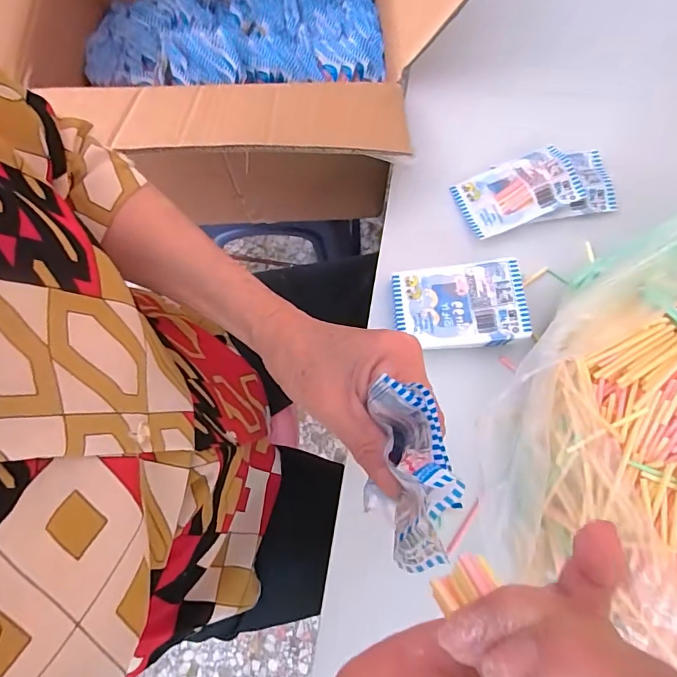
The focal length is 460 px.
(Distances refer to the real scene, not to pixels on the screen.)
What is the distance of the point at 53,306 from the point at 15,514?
0.094 meters

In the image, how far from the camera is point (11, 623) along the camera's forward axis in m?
0.185

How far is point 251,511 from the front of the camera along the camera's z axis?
18.31 inches

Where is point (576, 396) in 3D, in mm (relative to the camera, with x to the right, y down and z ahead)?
(177, 43, 345)

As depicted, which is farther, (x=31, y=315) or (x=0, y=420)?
(x=31, y=315)

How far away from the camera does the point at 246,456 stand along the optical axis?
0.423 metres

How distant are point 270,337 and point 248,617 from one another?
396 mm

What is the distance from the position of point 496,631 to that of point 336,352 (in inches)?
5.89

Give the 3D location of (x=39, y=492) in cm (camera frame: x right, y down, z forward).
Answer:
(-13.1, 6.7, 20.3)

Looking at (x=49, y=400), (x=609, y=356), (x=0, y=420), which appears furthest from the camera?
(x=609, y=356)

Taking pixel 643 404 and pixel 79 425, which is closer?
pixel 79 425

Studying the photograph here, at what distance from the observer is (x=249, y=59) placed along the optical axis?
23.12 inches

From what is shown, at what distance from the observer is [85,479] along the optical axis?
22.1cm

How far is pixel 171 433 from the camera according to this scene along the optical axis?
0.927 feet

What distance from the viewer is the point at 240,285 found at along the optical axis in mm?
288

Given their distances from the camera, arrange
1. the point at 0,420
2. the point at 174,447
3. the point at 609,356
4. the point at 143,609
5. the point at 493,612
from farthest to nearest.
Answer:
the point at 609,356
the point at 174,447
the point at 143,609
the point at 0,420
the point at 493,612

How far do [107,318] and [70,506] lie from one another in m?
0.095

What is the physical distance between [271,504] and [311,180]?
40.7 centimetres

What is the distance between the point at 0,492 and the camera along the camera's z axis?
0.188 m

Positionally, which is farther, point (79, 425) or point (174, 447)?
point (174, 447)

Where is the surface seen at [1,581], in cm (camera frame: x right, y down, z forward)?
(-13.4, 9.7, 18.5)

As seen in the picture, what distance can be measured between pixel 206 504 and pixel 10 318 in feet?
0.679

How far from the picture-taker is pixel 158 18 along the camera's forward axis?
646 millimetres
